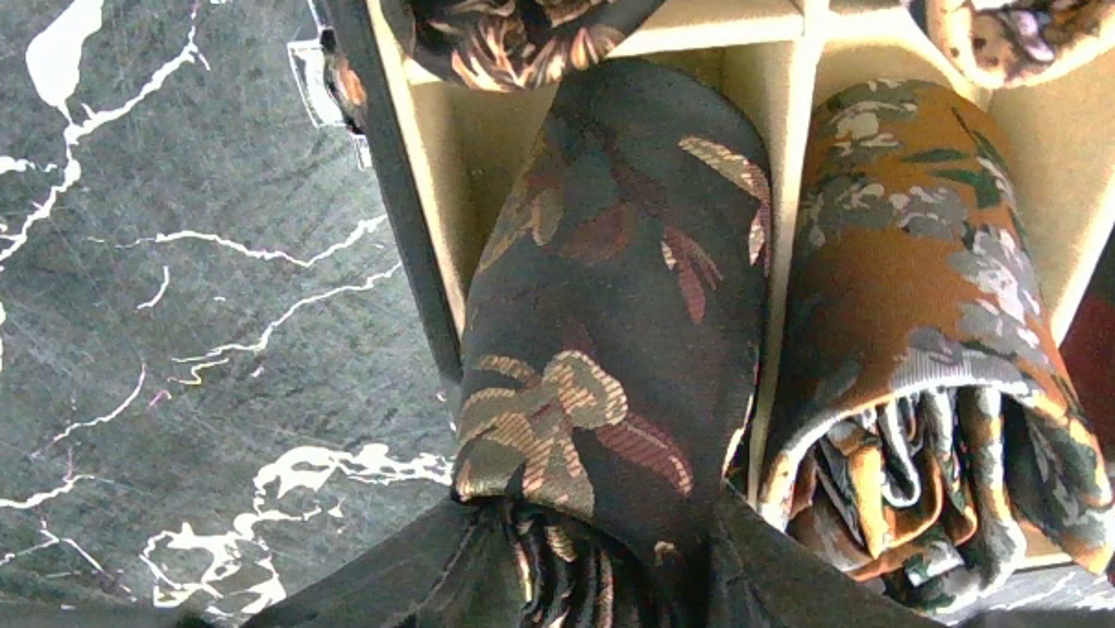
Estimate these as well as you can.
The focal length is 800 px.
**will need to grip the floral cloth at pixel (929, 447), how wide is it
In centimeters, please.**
Around 4.1 cm

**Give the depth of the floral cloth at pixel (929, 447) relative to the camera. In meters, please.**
Around 0.157 m

